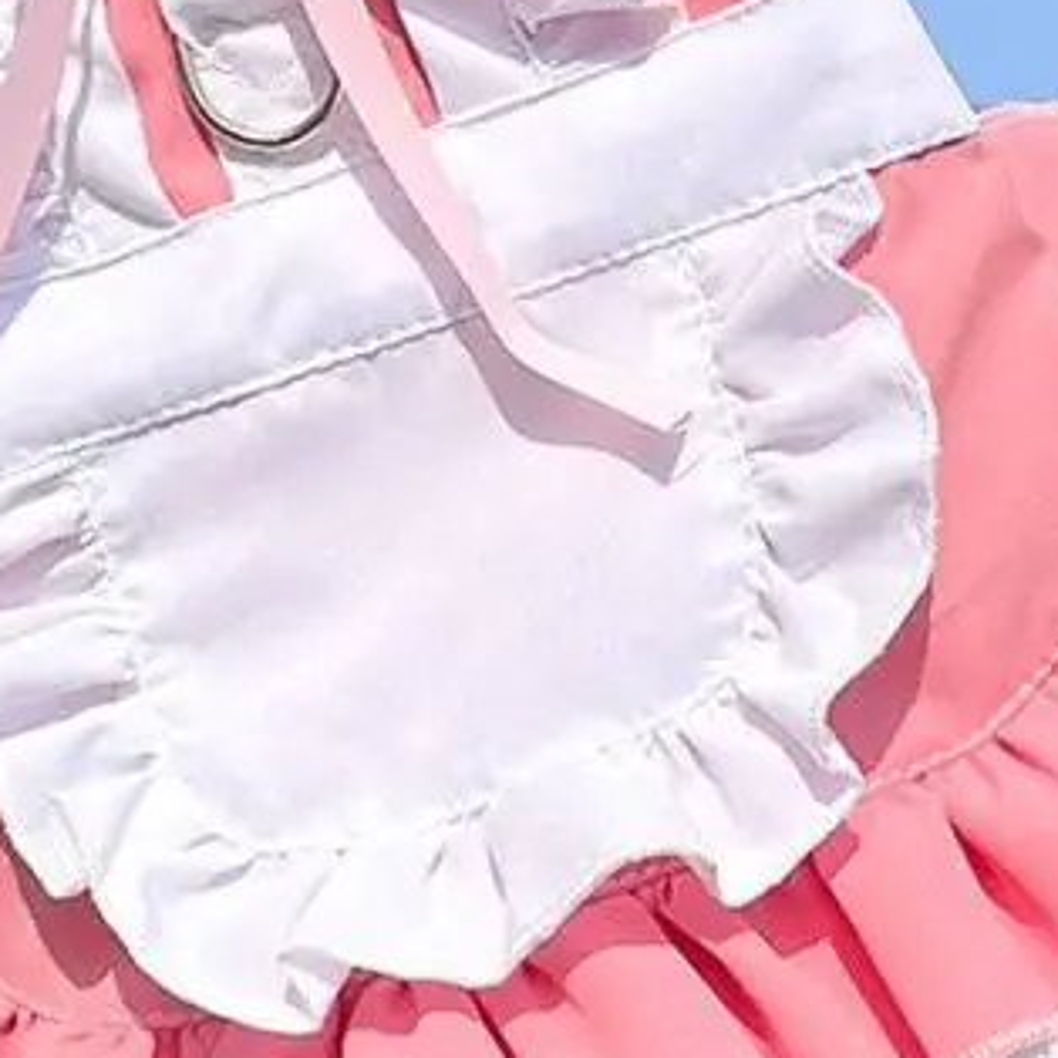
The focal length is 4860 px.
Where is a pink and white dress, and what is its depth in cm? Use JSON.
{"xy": [429, 439], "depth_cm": 69.1}
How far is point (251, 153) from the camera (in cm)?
69.2
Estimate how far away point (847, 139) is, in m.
0.698
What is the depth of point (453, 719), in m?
0.687
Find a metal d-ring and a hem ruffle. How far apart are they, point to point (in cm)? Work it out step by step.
Metal d-ring: at (237, 129), depth ≈ 69.0 cm
Hem ruffle: at (608, 992), depth ≈ 68.2 cm
Offset in the image plane ≈ 13.2 cm
Depth offset = 69.0 - 68.2 = 0.8 cm
Total distance = √(offset in the image plane² + depth offset²) = √(13.2² + 0.8²) = 13.2 cm
